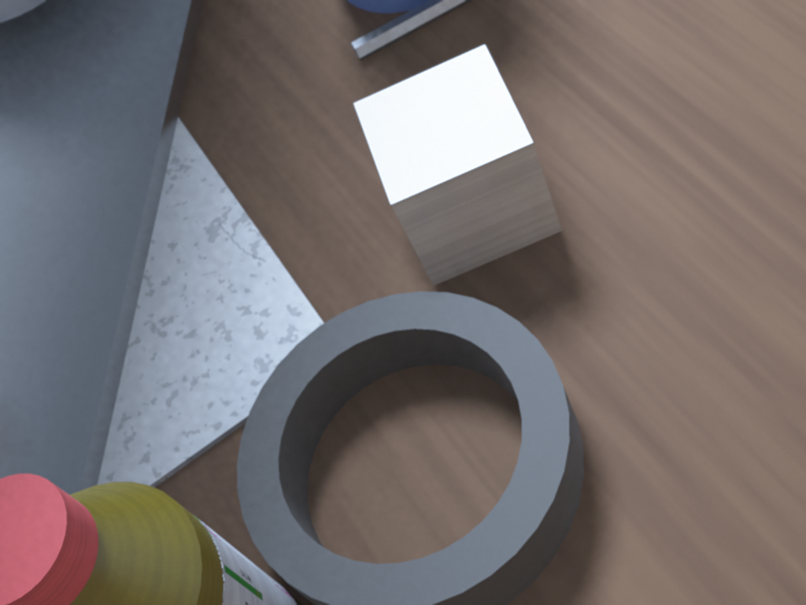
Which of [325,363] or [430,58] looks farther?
[430,58]

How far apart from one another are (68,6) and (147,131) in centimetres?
10.5

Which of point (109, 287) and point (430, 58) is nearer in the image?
point (109, 287)

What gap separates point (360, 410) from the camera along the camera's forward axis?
37.3 centimetres

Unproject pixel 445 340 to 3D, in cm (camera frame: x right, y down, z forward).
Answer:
(1.4, 1.2, 35.6)

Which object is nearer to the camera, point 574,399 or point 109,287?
point 574,399

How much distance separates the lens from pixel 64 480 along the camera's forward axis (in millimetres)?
380

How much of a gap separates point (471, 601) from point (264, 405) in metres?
0.09

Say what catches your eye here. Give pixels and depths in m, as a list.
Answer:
- cube (458, 165): 0.352 m

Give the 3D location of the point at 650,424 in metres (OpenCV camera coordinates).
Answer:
(0.074, 0.037, 0.339)

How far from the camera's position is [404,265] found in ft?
1.31

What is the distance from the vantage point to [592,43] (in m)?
0.43

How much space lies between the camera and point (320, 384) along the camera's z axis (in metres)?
0.36

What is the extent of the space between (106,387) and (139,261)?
0.06 meters

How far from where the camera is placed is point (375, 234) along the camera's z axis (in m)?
0.41

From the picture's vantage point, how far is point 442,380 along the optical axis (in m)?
0.37

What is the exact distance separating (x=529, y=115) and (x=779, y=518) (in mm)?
176

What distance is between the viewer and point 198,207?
0.44 m
